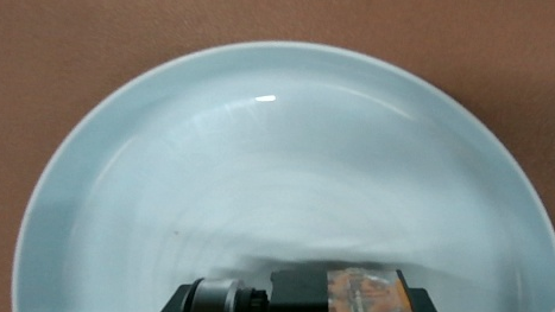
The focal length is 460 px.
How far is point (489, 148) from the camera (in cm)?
14.3
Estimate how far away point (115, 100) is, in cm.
14.8
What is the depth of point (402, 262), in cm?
15.9
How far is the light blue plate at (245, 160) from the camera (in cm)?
14.9
